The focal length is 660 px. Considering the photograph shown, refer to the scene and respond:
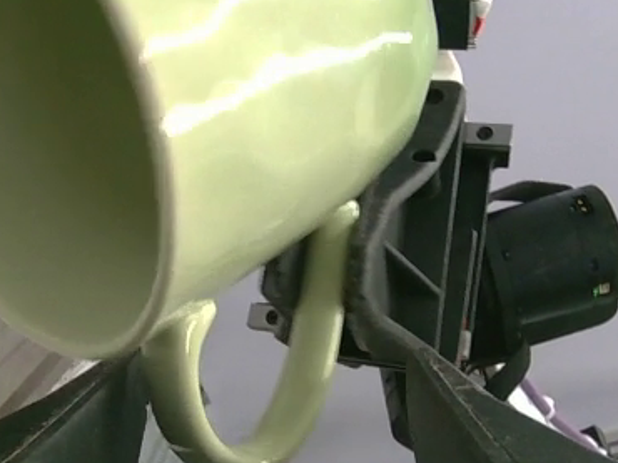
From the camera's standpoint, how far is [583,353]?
2.457 ft

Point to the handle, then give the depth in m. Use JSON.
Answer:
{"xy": [303, 371], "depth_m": 0.150}

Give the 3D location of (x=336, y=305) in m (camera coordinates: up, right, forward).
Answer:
(-0.017, 0.006, 0.152)

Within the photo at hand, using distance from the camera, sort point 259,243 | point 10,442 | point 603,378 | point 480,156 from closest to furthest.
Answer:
point 10,442 < point 259,243 < point 480,156 < point 603,378

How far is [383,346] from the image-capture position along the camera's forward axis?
0.177m

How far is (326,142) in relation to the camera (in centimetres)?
12.8

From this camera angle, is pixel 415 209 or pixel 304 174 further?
pixel 415 209

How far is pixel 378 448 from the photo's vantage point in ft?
2.657

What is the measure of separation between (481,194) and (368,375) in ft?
1.857

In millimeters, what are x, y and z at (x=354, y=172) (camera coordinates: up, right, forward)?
(13, 10, 148)

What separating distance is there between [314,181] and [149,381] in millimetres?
54

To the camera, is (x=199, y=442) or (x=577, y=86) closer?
(x=199, y=442)

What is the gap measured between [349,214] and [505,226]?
16.1 cm

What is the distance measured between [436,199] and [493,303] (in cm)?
10.2

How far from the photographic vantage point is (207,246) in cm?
10.6

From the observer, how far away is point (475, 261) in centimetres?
23.1

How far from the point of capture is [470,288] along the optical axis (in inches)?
8.83

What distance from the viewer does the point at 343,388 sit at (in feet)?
2.590
